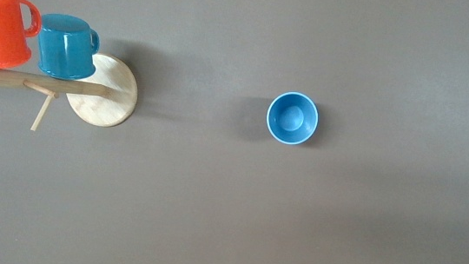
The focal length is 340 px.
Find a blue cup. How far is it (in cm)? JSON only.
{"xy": [68, 42], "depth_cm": 45.2}
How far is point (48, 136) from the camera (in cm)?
64.6
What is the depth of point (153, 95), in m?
0.623
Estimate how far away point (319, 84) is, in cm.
60.8
